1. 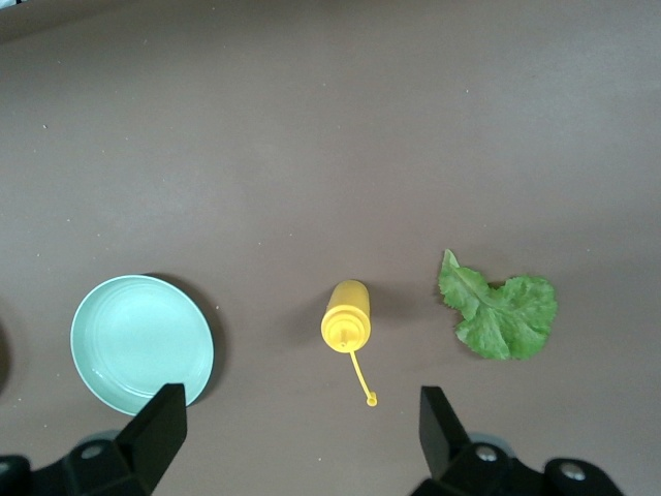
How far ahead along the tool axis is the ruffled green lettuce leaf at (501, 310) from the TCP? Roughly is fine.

33 cm

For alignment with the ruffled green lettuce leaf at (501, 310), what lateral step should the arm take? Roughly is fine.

right by 22 cm

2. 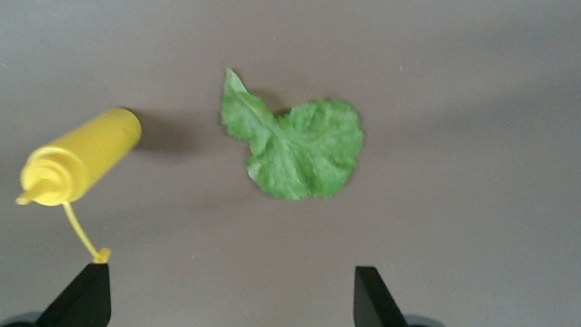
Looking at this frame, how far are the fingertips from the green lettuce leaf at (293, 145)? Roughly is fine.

28 cm

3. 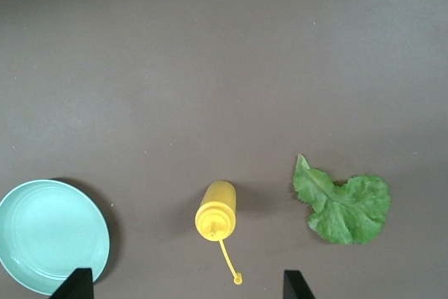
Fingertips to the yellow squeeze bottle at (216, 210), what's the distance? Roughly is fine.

21 cm

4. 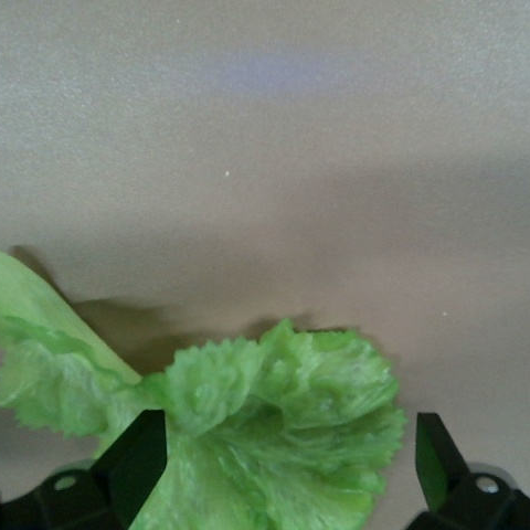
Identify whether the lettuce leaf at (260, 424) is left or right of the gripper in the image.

left

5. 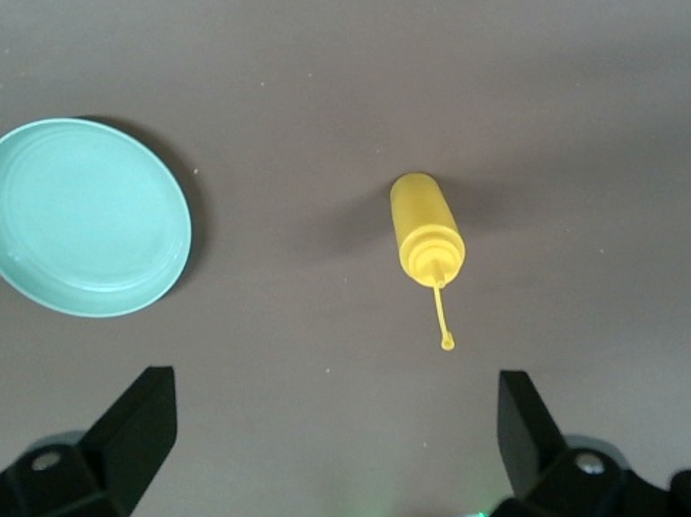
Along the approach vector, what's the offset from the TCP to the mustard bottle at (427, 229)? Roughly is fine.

24 cm

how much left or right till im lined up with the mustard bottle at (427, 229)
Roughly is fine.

right by 5 cm

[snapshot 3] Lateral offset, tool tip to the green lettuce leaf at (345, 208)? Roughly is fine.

right by 22 cm

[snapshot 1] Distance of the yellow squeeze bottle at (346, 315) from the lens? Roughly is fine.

38 cm

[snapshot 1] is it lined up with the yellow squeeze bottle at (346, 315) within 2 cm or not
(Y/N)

N

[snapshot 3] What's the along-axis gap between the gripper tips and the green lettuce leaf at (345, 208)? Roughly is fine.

32 cm

